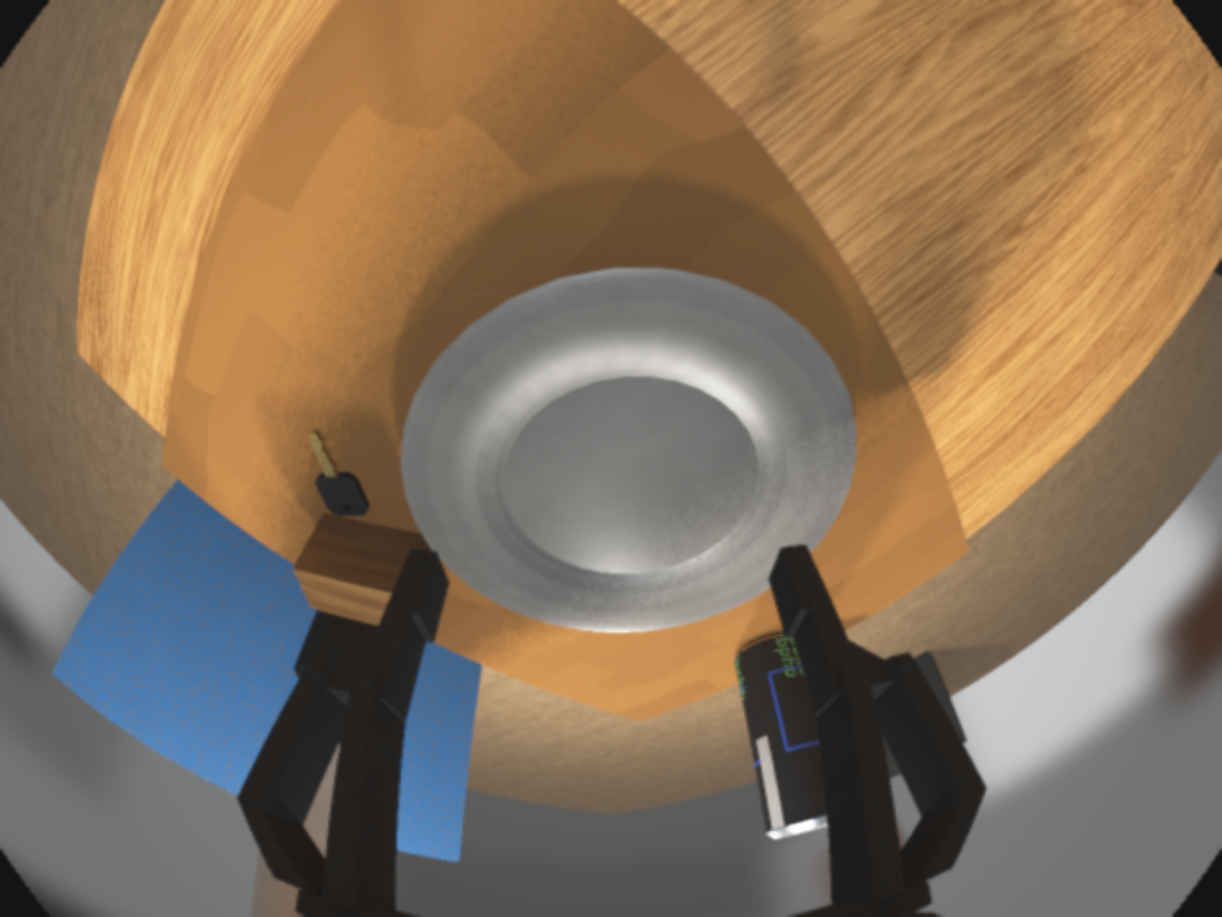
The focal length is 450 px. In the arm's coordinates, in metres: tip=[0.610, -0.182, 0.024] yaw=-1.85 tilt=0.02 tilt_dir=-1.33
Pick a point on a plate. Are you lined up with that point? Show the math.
Plate: at (627, 449)
Spot straight below the gripper: (605, 447)
Error right in the picture ≈ 0.008 m
Error up in the picture ≈ -0.002 m
Picture right, in the arm's axes = (cos(yaw), sin(yaw)) = (cos(-1.85), sin(-1.85)) = (-0.276, -0.961)
Picture up, in the arm's axes = (-sin(yaw), cos(yaw)) = (0.961, -0.276)
Move = error right × picture right + error up × picture up = 0.008 × (-0.276, -0.961) + (-0.002) × (0.961, -0.276) = (-0.004, -0.007) m
Target = tip + move = (0.610, -0.182) + (-0.004, -0.007) = (0.606, -0.189) m
Length of the move = √((-0.004)² + (-0.007)²) = 0.008 m
Lined up (within 0.02 m)? 0.008 < 0.02, so yes
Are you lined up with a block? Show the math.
Block: at (354, 566)
Spot straight below the gripper: (605, 447)
Error right in the picture ≈ -0.117 m
Error up in the picture ≈ -0.046 m
Picture right, in the arm's axes = (cos(yaw), sin(yaw)) = (cos(-1.85), sin(-1.85)) = (-0.276, -0.961)
Picture up, in the arm's axes = (-sin(yaw), cos(yaw)) = (0.961, -0.276)
Move = error right × picture right + error up × picture up = -0.117 × (-0.276, -0.961) + (-0.046) × (0.961, -0.276) = (-0.012, 0.125) m
Target = tip + move = (0.610, -0.182) + (-0.012, 0.125) = (0.598, -0.057) m
Length of the move = √((-0.012)² + 0.125²) = 0.126 m
Lined up (within 0.02 m)? 0.126 ≥ 0.02, so no
